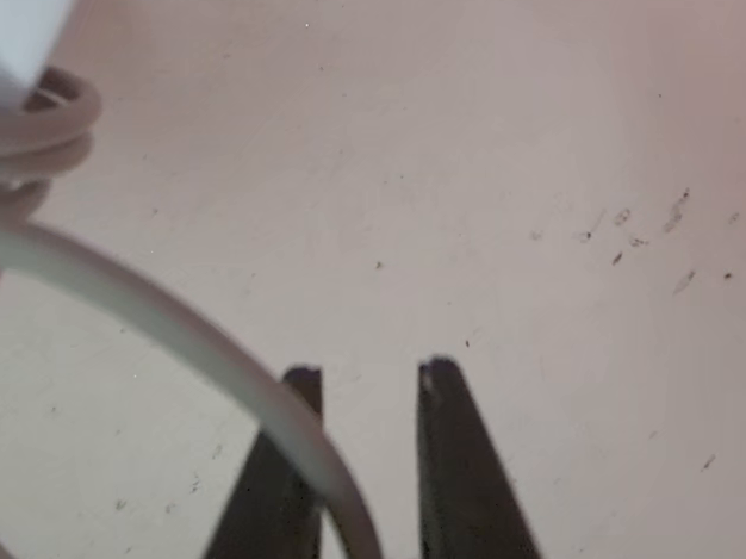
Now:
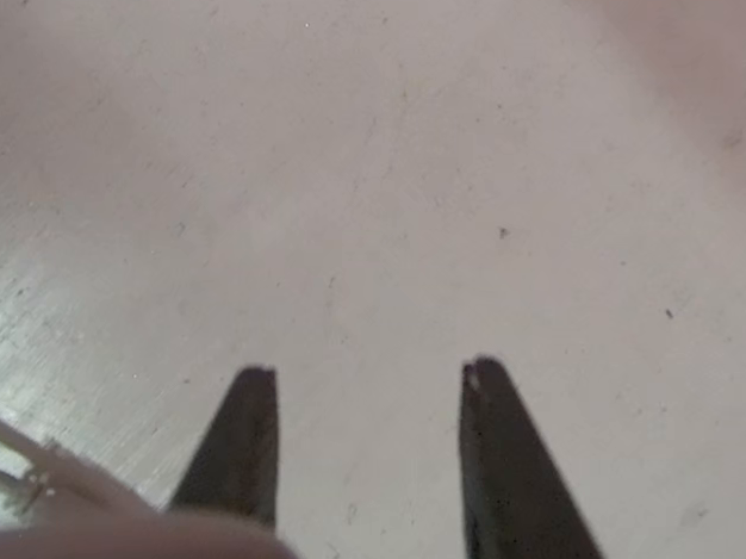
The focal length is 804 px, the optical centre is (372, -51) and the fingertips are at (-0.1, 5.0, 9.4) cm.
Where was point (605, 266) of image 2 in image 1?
[435, 304]
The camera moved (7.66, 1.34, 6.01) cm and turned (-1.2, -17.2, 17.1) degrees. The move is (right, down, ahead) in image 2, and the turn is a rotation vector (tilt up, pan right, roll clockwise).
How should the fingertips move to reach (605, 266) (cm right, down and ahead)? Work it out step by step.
In image 1: (435, 304)
Lens distortion: small
Without the rotation = (435, 304) rotated by (1.2, 17.2, -17.1) degrees = (798, 241)
Parallax in x = 798 - 605 = 193 px
Pixels from centre = 798 - 372 = 426 px
Depth = (focal length * move right - pixels from centre * move ahead) / parallax = (804 * 7.66 - 426 * 6.01) / 193 = (6158.64 - 2560.26) / 193 = 3598.38 / 193 = 18.6 cm
Right of the camera ≈ 5.4 cm
Down from the camera ≈ 6.9 cm
From the fingertips = (right, down, depth) - fingertips = (5.4, 6.9, 18.6) - (-0.1, 5.0, 9.4) = (5.5, 1.9, 9.2) cm
Between the fingers? no
